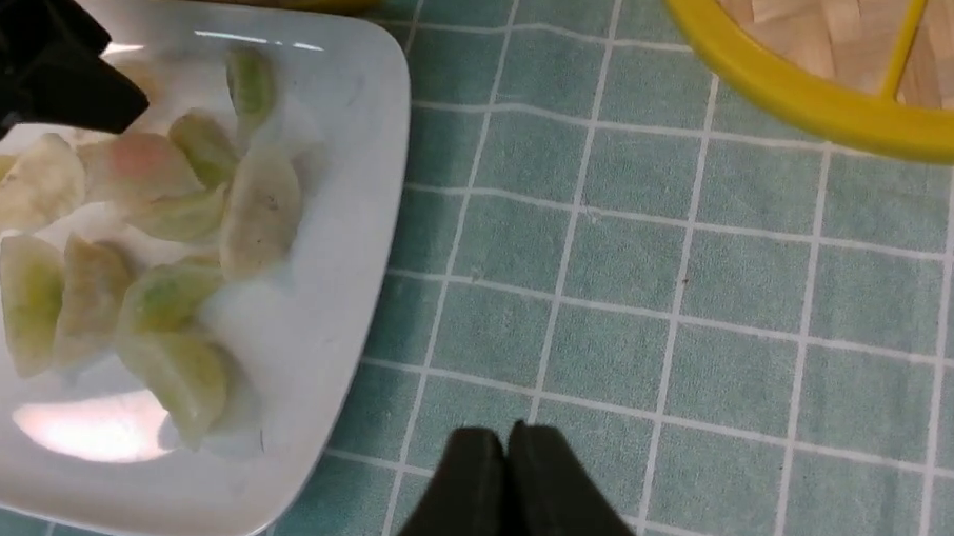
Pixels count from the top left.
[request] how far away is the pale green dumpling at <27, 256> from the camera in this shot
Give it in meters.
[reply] 0.434m
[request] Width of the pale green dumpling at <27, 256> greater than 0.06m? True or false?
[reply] False
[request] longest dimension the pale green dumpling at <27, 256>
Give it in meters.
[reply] 0.066m
